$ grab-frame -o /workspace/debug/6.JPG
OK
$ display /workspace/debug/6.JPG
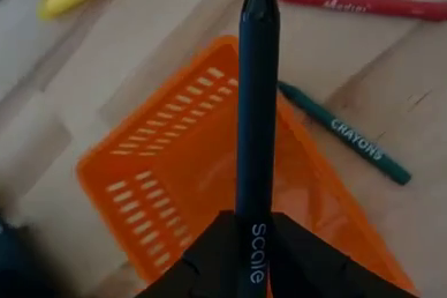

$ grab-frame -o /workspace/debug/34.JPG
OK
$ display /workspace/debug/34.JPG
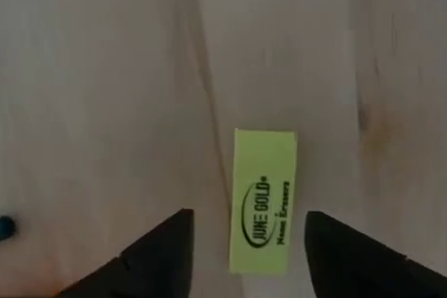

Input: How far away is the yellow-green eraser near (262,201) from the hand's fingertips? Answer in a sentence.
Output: Right now, the yellow-green eraser near (262,201) is 2.0 cm from the gripper tips.
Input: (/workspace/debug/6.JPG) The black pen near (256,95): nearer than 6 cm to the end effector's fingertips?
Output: yes
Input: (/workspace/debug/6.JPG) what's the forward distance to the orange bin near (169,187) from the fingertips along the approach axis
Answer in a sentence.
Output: Counting only the direction the gripper points, the orange bin near (169,187) is ahead of the jaw tips by 12.8 cm.
